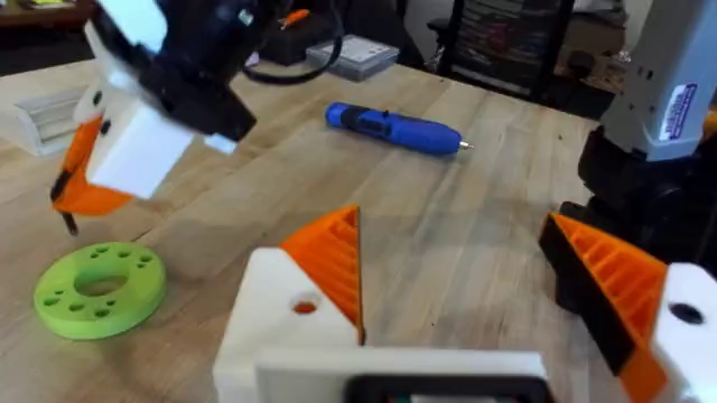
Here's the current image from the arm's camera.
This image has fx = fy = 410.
- To pick up the blue screwdriver, how wide is it across in metres?
- 0.041 m
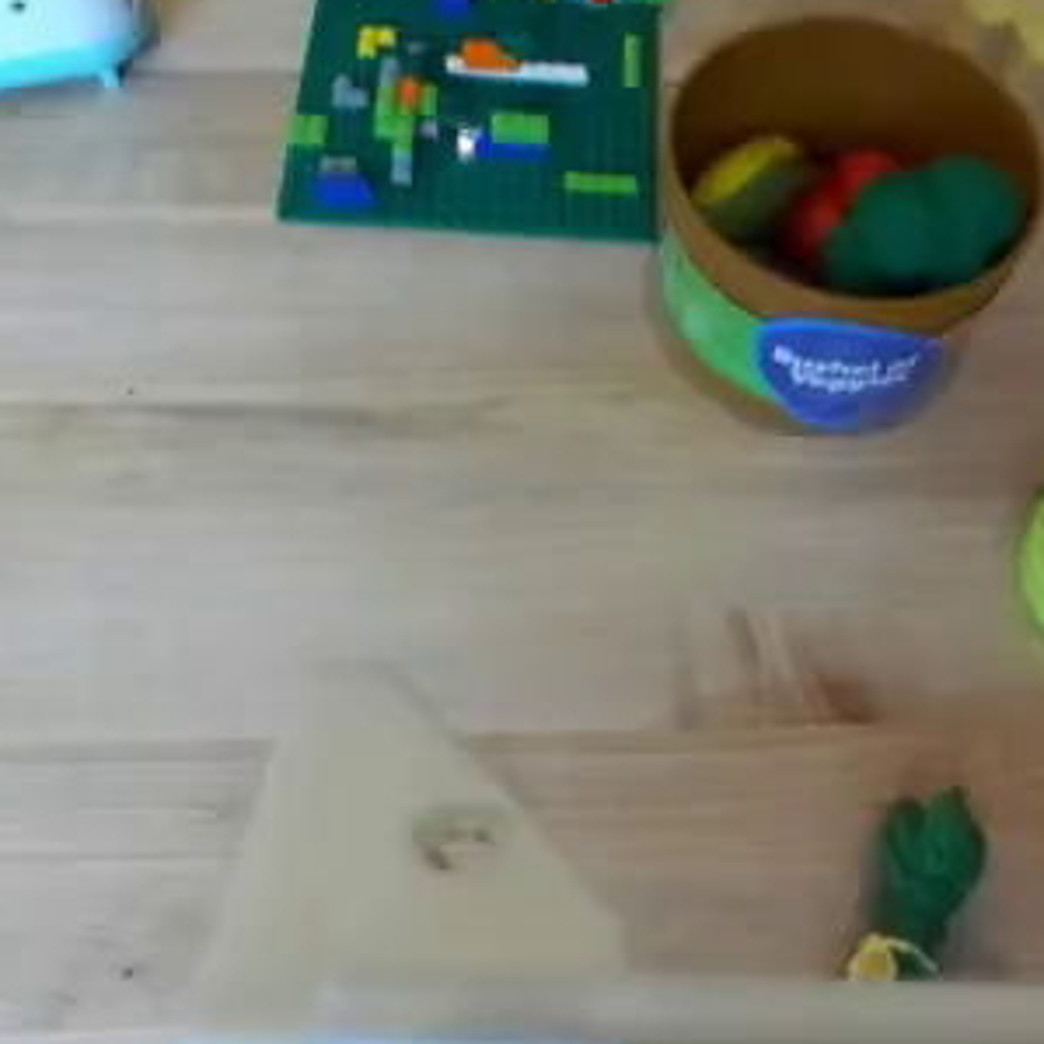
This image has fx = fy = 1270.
- To pick up the bucket, how wide is it across in metres?
- 0.129 m
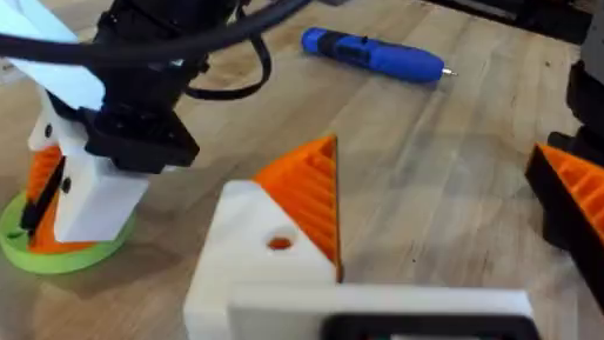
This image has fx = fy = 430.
- To pick up the screwdriver, how wide is it across in metres?
- 0.041 m
